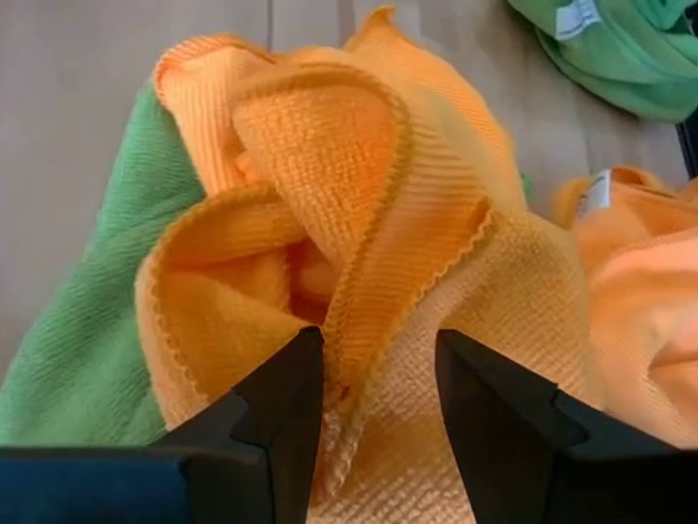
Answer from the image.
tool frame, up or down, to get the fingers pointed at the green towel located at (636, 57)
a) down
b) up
b)

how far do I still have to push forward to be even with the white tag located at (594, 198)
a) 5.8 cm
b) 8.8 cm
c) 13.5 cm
c)

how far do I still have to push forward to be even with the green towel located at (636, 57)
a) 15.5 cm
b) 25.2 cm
b)

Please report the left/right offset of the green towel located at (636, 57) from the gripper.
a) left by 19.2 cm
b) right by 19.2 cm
b)

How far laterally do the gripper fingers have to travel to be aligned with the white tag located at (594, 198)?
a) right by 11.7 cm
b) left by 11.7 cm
a)

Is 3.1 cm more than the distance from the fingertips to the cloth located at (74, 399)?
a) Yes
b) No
b)

